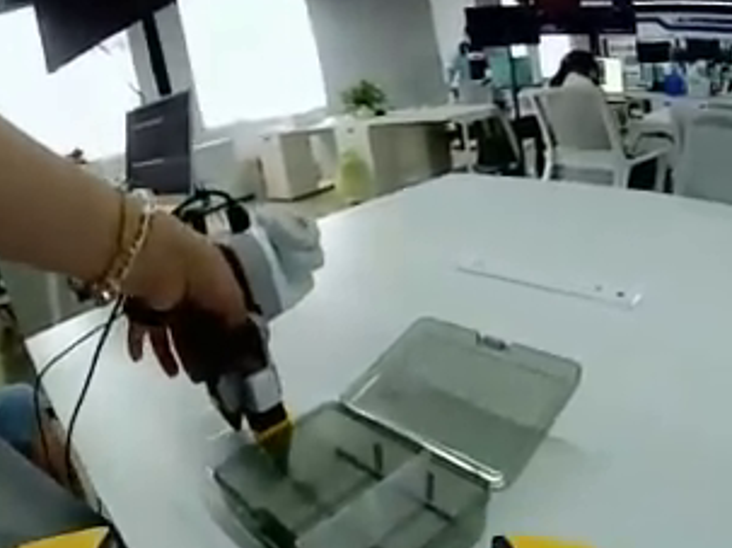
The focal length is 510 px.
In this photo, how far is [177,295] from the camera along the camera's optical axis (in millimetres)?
313

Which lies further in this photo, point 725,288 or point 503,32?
point 503,32

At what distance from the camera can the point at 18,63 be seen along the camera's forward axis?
11.263ft

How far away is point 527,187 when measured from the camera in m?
1.232

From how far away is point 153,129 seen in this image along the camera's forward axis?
1.074m

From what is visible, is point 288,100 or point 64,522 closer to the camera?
point 64,522

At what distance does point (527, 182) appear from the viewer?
1294 millimetres

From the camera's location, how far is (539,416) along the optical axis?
0.340 m

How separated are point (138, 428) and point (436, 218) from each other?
754 millimetres

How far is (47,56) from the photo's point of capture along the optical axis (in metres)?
1.040

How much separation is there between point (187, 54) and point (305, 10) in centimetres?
155.4

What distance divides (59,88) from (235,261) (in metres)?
4.547

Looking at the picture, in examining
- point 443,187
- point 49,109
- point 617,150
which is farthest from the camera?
point 49,109

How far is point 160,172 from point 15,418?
0.678 metres

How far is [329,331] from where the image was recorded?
63.2cm

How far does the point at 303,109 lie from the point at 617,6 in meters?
3.766

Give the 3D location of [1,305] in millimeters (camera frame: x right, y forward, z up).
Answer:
(-2694, 3082, -193)

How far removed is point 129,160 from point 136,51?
372.8cm

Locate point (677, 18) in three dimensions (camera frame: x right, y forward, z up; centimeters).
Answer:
(409.2, 501.1, 328.0)

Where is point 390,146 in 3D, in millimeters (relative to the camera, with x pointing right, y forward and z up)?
(233, 4433, 1134)

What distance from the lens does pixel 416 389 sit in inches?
16.08

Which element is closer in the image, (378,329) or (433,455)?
(433,455)

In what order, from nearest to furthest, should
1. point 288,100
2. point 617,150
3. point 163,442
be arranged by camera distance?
point 163,442, point 617,150, point 288,100
